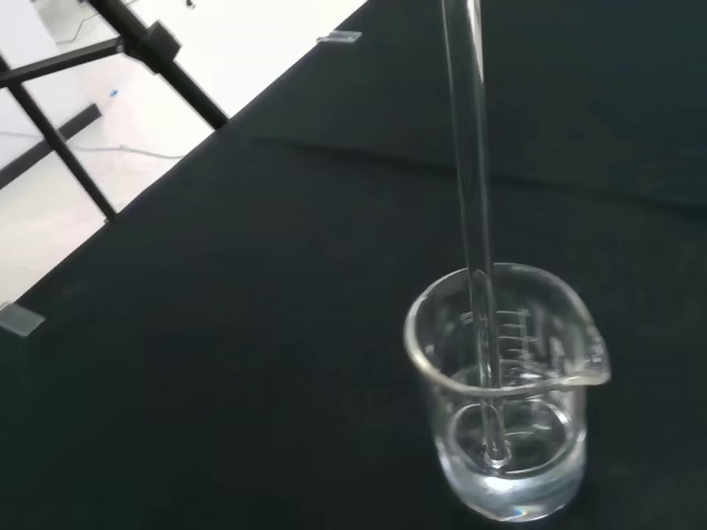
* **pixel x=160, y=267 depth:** 48.7 centimeters
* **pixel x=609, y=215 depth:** 42.8 centimeters
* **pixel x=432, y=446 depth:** 33.6 centimeters
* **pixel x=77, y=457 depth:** 37.9 centimeters
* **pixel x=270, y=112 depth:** 62.2 centimeters
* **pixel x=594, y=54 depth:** 57.2 centimeters
